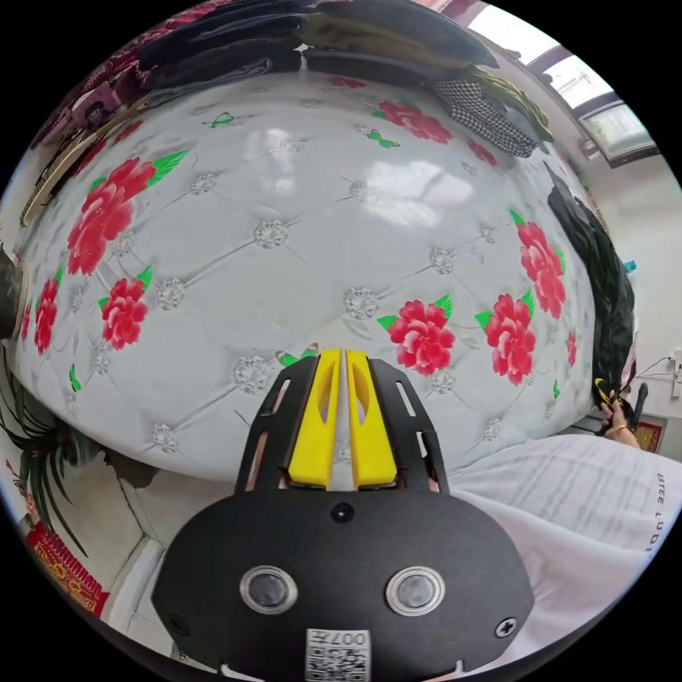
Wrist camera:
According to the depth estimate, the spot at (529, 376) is 22.6 cm from the camera.
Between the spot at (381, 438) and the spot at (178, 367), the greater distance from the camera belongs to the spot at (178, 367).
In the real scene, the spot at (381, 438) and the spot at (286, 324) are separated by 12.8 cm, point to point.
